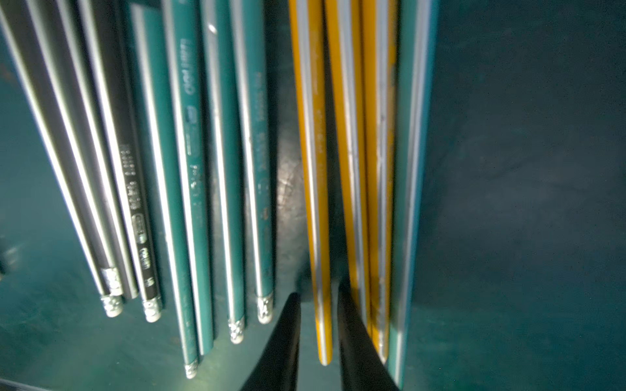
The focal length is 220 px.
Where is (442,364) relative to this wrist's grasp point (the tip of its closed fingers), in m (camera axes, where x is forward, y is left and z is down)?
(0.008, -0.055, 0.026)

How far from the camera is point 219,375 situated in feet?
0.47

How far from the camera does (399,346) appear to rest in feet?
0.30

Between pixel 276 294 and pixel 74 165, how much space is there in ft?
0.30

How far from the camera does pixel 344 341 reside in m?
0.08

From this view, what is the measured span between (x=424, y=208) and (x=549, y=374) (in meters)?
0.10

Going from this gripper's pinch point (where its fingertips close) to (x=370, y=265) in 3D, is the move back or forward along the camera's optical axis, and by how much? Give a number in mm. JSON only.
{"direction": "back", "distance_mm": 17}

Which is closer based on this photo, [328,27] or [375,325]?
[328,27]

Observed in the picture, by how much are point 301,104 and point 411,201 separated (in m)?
0.04

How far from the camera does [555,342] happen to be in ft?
0.28

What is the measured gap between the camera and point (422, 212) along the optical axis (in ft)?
0.23

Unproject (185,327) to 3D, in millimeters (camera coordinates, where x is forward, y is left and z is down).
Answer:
(113, 65, 67)

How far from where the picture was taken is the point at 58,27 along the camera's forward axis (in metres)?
0.06

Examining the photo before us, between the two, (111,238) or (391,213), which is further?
(111,238)

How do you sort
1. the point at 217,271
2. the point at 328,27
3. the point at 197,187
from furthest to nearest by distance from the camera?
the point at 217,271 → the point at 197,187 → the point at 328,27

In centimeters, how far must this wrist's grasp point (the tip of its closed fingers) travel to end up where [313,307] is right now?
0.7

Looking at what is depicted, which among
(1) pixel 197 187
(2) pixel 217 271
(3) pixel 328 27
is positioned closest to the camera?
(3) pixel 328 27

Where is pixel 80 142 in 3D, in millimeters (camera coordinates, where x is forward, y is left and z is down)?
(77, 82, -15)

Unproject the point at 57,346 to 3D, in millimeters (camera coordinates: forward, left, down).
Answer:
(166, 193, 113)

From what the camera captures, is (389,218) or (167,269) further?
(167,269)

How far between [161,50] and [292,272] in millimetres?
82

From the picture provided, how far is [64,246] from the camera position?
110mm

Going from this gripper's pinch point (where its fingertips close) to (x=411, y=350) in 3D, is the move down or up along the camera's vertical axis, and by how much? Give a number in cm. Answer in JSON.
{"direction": "down", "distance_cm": 1.9}

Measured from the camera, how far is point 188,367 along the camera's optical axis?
0.433 ft

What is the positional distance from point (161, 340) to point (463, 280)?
0.553ft

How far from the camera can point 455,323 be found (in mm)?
89

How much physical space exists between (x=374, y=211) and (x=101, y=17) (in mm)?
92
